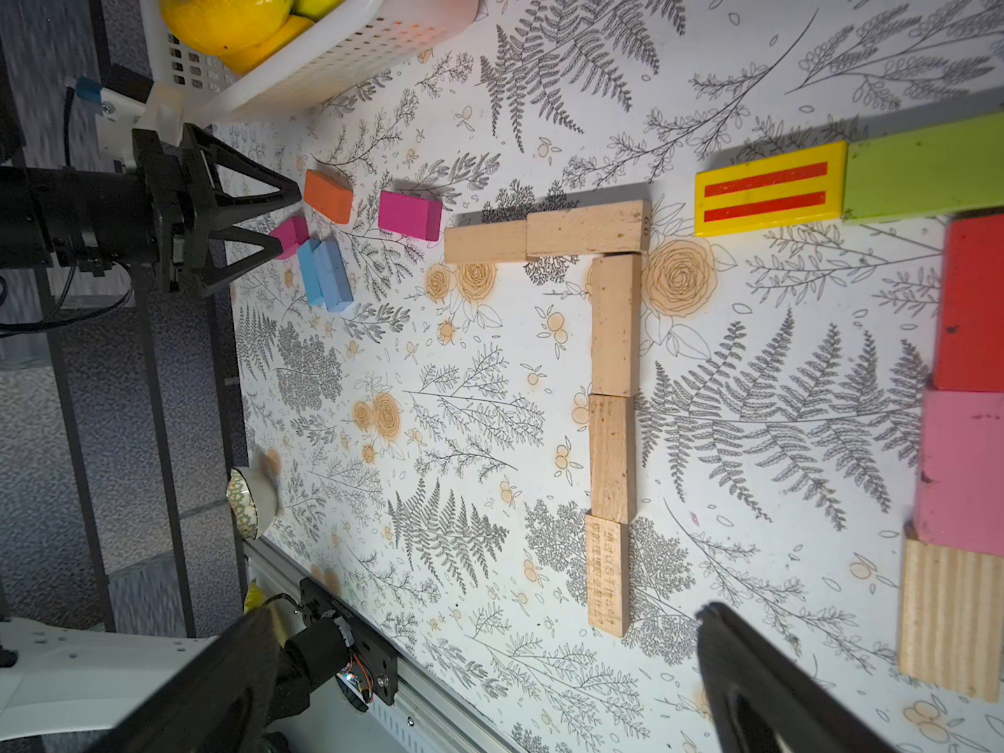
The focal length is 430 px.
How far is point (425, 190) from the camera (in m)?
0.349
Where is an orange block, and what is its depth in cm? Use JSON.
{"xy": [325, 195], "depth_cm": 41.2}
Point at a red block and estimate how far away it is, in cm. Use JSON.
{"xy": [980, 341], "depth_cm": 16.2}
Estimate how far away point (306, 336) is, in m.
0.501
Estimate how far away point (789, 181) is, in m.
0.190
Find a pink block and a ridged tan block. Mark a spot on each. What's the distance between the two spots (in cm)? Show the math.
Pink block: at (980, 428), depth ≈ 16.5 cm
Ridged tan block: at (954, 582), depth ≈ 17.7 cm
Difference across the image ≈ 6.1 cm
Depth difference = 17.7 - 16.5 = 1.2 cm
Total distance = sqrt(difference across the image^2 + depth difference^2) = sqrt(6.1^2 + 1.2^2) = 6.2 cm
